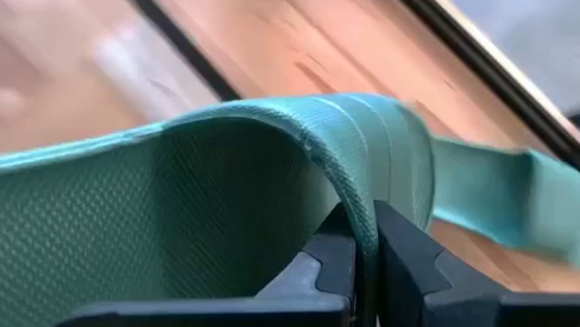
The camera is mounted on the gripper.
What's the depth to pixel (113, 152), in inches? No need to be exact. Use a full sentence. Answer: From where the picture was taken, pixel (113, 152) is about 4 inches away.
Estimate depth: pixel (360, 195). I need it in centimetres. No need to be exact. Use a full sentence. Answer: Pixel (360, 195) has a depth from the camera of 8 centimetres.
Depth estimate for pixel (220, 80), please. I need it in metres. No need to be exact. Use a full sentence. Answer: The distance from the camera to pixel (220, 80) is 0.41 metres.
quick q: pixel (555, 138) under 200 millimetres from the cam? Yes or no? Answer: No
